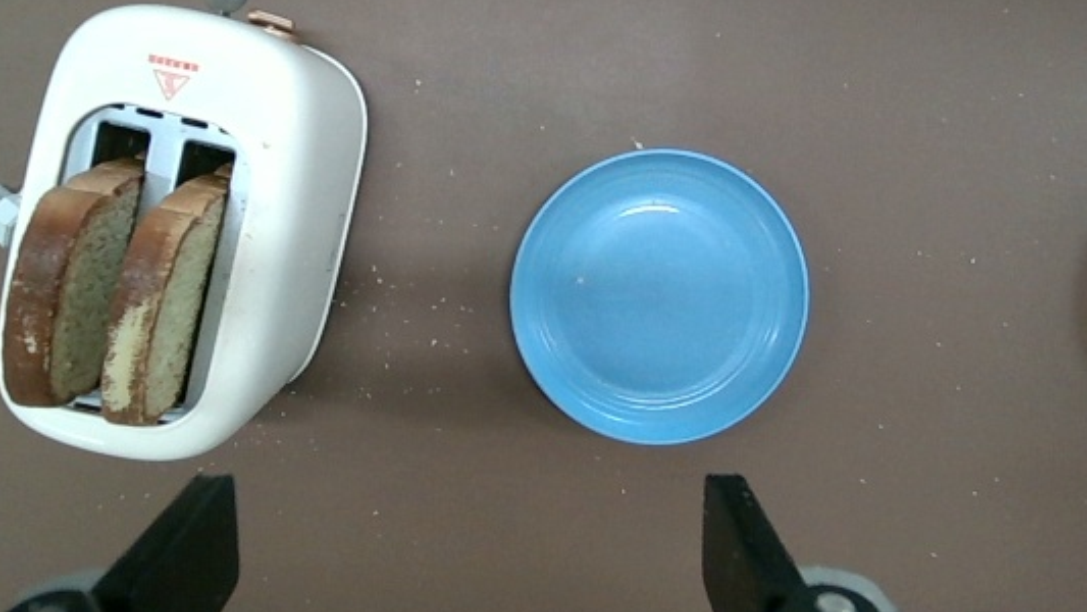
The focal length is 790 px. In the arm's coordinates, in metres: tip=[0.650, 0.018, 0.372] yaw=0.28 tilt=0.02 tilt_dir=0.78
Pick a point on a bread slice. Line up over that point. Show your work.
Bread slice: pixel (82, 219)
Going straight down, the gripper lands at: (499, 240)
Offset right in the image ≈ -0.167 m
Offset up in the image ≈ 0.043 m
Image right, in the arm's axes = (cos(yaw), sin(yaw)) = (cos(0.28), sin(0.28)) = (0.961, 0.276)
Image up, in the arm's axes = (-sin(yaw), cos(yaw)) = (-0.276, 0.961)
Move = offset right * image right + offset up * image up = -0.167 * (0.961, 0.276) + 0.043 * (-0.276, 0.961) = (-0.172, -0.005) m
New position = tip + move = (0.650, 0.018) + (-0.172, -0.005) = (0.478, 0.013) m
Distance to move = sqrt((-0.172)^2 + (-0.005)^2) = 0.172 m
Lined up to begin with (within 0.02 m)? 0.172 >= 0.02, so no
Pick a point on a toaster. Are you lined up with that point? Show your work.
Toaster: pixel (182, 90)
Going straight down, the gripper lands at: (499, 240)
Offset right in the image ≈ -0.144 m
Offset up in the image ≈ 0.097 m
Image right, in the arm's axes = (cos(yaw), sin(yaw)) = (cos(0.28), sin(0.28)) = (0.961, 0.276)
Image up, in the arm's axes = (-sin(yaw), cos(yaw)) = (-0.276, 0.961)
Move = offset right * image right + offset up * image up = -0.144 * (0.961, 0.276) + 0.097 * (-0.276, 0.961) = (-0.165, 0.053) m
New position = tip + move = (0.650, 0.018) + (-0.165, 0.053) = (0.485, 0.071) m
Distance to move = sqrt((-0.165)^2 + 0.053^2) = 0.173 m
Lined up (within 0.02 m)? 0.173 >= 0.02, so no
